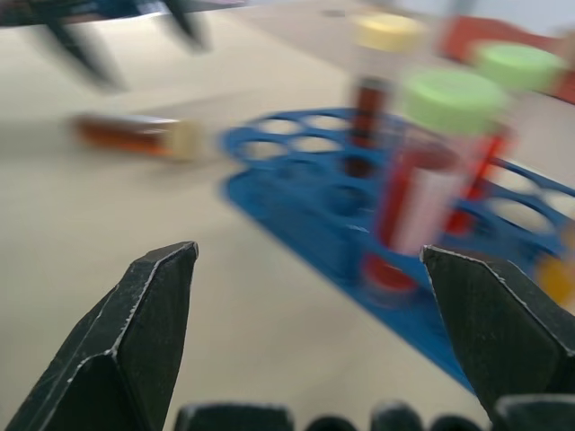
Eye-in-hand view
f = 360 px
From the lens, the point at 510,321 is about 6.6 cm away.
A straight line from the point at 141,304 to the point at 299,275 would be 15.2 cm long.
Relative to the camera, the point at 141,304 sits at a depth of 6.4 cm.
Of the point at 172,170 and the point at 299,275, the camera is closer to the point at 299,275.
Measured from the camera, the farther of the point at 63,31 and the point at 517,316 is the point at 63,31.
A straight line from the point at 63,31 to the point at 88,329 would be 21.5 cm long.
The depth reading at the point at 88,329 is 6.0 cm.
